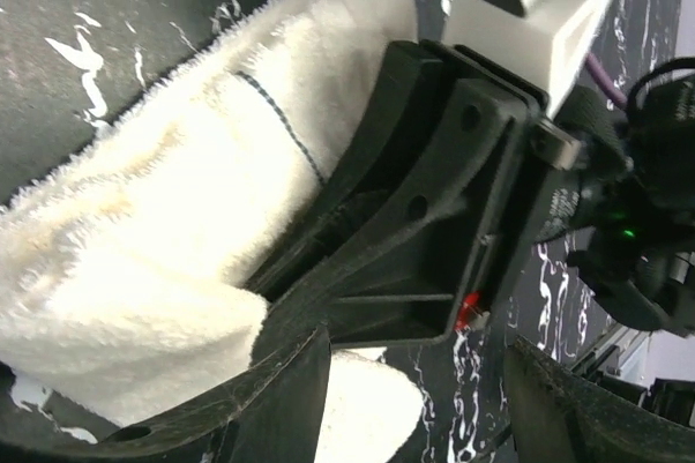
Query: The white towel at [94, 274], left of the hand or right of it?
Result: Left.
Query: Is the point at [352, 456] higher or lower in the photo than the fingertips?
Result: Lower.
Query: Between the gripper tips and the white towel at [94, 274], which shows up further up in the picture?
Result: The white towel at [94, 274].
